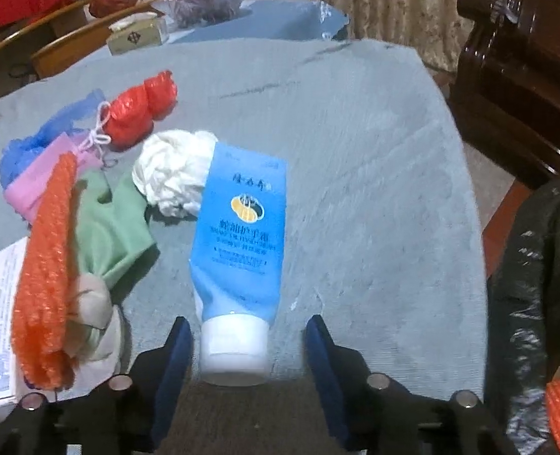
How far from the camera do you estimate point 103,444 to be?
0.153ft

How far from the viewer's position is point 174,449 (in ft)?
0.31

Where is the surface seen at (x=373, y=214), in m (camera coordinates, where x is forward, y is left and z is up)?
(0.164, -0.051, 0.008)

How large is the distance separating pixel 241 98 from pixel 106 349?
0.25 m

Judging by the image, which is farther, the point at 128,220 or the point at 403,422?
the point at 128,220

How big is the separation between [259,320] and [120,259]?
0.08m

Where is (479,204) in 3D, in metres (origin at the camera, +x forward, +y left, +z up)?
(0.853, -0.650, 0.082)

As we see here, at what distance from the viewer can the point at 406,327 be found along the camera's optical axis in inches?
4.45

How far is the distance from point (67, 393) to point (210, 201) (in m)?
0.12

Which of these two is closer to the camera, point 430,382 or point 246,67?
point 430,382

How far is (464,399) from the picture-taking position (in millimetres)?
64

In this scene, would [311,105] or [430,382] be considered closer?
[430,382]

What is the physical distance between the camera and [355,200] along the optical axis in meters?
0.17

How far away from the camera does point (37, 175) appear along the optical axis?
0.17 metres

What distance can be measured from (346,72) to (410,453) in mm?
333

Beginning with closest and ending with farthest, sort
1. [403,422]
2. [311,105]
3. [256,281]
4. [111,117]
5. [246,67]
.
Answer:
[403,422]
[256,281]
[111,117]
[311,105]
[246,67]

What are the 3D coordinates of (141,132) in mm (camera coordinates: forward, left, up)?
(239, 117, 84)

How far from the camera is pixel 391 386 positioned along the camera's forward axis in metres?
0.07

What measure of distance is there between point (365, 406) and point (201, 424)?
70 millimetres

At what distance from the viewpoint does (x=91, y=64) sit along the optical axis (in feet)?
1.63

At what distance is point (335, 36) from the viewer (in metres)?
0.79

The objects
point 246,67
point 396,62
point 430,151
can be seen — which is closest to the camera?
point 430,151

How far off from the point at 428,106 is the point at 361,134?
2.86 inches
